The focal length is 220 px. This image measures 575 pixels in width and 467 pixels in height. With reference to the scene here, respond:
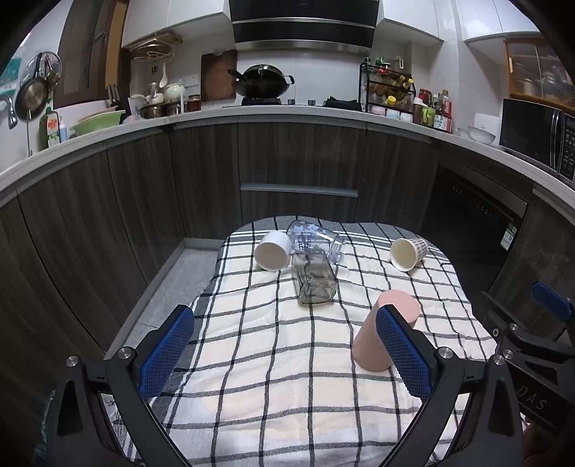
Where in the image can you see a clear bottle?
(316, 240)

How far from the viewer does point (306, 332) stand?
0.33 meters

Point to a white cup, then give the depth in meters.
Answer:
(272, 249), 0.431 meters

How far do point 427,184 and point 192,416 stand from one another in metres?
1.30

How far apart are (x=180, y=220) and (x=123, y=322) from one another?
71.0 cm

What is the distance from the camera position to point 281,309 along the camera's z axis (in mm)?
371

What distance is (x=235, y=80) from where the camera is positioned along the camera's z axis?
0.97 meters

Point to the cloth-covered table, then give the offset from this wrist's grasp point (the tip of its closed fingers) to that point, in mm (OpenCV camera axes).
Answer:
(251, 413), offset (-41, 178, 84)

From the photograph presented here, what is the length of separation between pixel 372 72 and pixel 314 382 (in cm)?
155.8

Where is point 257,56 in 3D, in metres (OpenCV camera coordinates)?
(-0.195, -1.328, 1.137)

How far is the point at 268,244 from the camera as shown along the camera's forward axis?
0.43 m

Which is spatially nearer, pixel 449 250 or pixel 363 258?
pixel 363 258

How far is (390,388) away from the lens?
23.6 centimetres

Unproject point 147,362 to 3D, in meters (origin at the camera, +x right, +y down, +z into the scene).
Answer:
(-0.050, 0.043, 0.060)

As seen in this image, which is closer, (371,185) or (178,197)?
(371,185)

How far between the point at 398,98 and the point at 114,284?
72.30 inches

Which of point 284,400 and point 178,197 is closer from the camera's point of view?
point 284,400

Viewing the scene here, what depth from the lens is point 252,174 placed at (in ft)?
3.48

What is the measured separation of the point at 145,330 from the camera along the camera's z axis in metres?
0.80

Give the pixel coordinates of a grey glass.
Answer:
[314,278]

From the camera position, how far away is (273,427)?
0.653ft
